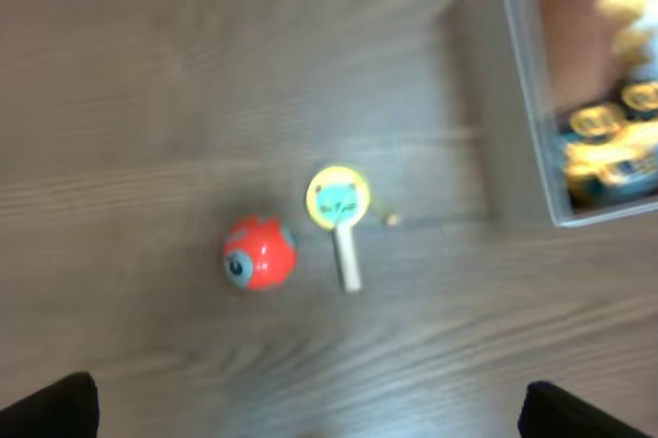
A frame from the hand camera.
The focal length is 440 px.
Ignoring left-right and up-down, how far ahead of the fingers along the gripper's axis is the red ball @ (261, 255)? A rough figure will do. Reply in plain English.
21 centimetres more.
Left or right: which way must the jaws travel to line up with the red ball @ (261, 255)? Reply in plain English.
Left, judging by the image.
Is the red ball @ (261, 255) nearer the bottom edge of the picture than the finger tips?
No.
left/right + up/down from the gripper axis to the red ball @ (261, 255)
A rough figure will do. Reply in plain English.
You'd move 4 centimetres to the left and 8 centimetres down.
